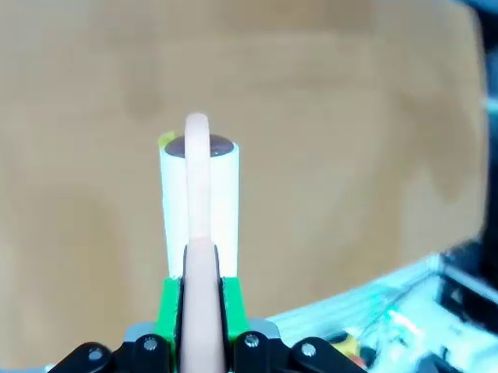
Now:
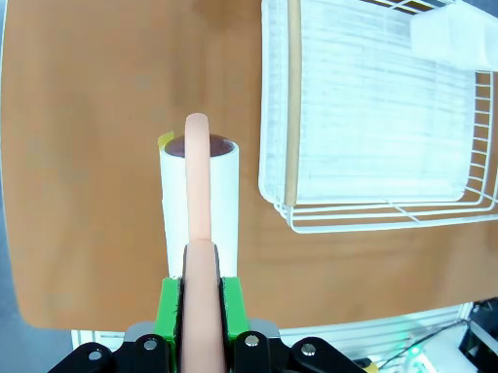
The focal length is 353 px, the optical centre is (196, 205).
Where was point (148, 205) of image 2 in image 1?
[80, 232]
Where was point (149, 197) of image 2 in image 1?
[79, 224]
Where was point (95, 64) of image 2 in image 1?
[0, 105]
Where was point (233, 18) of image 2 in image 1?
[127, 27]
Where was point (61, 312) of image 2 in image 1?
[26, 352]
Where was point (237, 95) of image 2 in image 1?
[145, 105]
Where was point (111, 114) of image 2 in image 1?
[25, 151]
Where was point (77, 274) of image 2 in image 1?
[30, 313]
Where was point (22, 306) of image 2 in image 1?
out of view
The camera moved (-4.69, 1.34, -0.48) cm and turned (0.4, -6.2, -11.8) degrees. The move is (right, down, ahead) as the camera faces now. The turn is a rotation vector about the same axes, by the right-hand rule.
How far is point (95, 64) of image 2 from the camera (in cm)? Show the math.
Match in image 1: (0, 105)
Lens distortion: too large to triangulate
Depth by eye ≈ 43.7 cm
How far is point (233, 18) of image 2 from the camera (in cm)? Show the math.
Match in image 1: (127, 27)
Lens distortion: too large to triangulate
Depth by eye ≈ 43.9 cm
